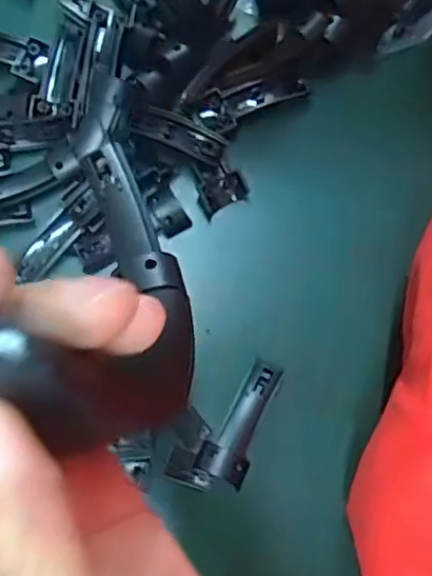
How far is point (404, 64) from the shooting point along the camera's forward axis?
0.372 metres

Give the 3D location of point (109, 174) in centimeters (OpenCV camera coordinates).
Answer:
(-3.9, -4.2, 24.1)

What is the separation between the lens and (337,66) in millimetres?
374

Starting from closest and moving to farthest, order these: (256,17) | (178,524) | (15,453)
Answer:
1. (15,453)
2. (178,524)
3. (256,17)

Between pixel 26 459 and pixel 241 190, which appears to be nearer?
pixel 26 459

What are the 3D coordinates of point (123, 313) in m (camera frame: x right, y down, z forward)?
(-0.018, 0.005, 0.126)

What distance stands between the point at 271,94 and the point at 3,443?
0.284 m

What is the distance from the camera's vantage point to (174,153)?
34.7cm

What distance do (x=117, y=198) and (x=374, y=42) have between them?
203 mm

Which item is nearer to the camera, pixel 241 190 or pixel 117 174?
pixel 117 174

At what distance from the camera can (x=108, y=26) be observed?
0.354m

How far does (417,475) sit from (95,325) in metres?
0.143

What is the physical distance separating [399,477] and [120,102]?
22.6 centimetres

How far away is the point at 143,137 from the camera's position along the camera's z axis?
34.2 centimetres

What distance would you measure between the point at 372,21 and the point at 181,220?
14.8 cm

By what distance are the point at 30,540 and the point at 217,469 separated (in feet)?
0.697

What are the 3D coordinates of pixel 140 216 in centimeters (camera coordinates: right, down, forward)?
(-2.7, -2.6, 23.7)

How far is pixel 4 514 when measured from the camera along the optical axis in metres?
0.112

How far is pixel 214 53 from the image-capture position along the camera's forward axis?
0.357m

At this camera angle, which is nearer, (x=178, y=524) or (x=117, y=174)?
(x=117, y=174)

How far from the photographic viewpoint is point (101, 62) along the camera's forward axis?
1.174ft

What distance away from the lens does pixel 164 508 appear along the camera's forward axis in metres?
0.340

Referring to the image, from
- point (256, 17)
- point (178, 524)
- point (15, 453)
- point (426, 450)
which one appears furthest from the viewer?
point (256, 17)
